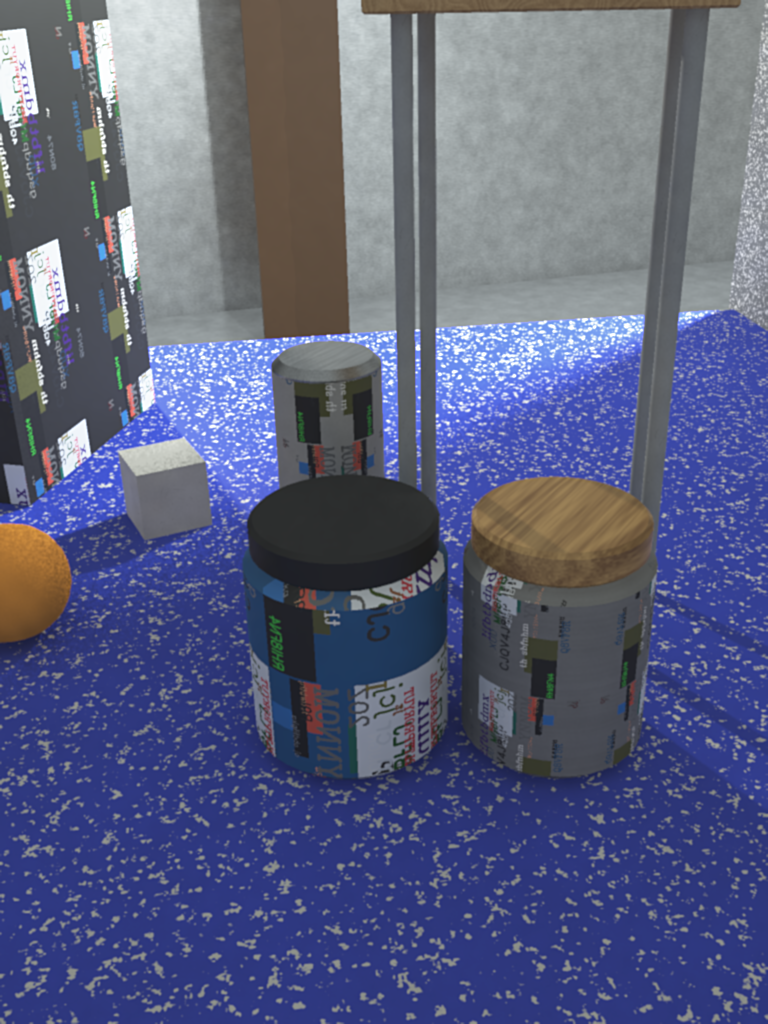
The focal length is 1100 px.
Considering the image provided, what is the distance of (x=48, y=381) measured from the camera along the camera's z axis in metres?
0.696

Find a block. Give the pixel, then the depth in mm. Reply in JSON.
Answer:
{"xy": [165, 488], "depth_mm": 638}

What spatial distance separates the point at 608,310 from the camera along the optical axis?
11.892 ft

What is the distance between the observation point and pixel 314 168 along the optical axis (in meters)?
3.143

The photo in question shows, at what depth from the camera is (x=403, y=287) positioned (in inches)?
17.89

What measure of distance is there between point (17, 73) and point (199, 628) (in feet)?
1.124

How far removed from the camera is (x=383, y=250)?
3.783 metres

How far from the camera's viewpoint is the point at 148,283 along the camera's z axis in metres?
3.607

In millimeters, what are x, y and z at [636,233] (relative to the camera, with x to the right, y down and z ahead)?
(925, -1020, 4025)

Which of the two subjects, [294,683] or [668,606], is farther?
[668,606]

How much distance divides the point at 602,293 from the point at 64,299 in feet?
10.857

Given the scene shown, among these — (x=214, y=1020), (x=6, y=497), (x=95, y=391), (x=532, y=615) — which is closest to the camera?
(x=214, y=1020)

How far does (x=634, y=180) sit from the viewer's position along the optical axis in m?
3.934

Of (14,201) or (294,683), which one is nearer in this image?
(294,683)

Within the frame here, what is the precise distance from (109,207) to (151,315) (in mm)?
2993

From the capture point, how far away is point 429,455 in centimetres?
56.9

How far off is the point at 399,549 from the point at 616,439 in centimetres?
39.3

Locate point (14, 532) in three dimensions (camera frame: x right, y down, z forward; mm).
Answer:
(-180, 10, 536)
